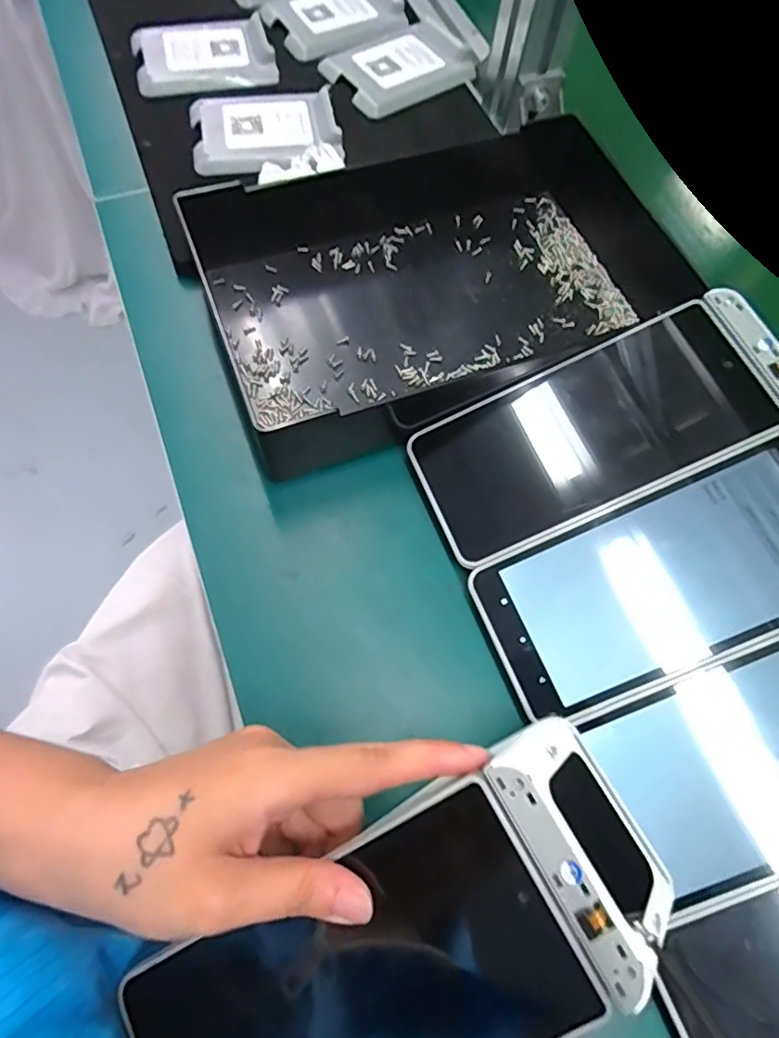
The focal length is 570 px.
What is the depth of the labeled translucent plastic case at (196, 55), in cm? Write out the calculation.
Edge pixels: (136, 73), (275, 55)
Actual span ≈ 10.5 cm
Apparent span = √((275 - 136)² + (73 - 55)²) = 140 px
Distance from the camera = focal length × actual span / apparent span = 570 × 10.5 / 140 = 42.8 cm
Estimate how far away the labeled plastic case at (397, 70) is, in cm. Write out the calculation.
Edge pixels: (331, 83), (452, 36)
Actual span ≈ 10.0 cm
Apparent span = √((452 - 331)² + (83 - 36)²) = 130 px
Distance from the camera = focal length × actual span / apparent span = 570 × 10.0 / 130 = 43.8 cm
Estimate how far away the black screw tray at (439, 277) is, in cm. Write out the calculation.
Edge pixels: (234, 391), (680, 250)
Actual span ≈ 28.0 cm
Apparent span = √((680 - 234)² + (391 - 250)²) = 468 px
Distance from the camera = focal length × actual span / apparent span = 570 × 28.0 / 468 = 34.1 cm
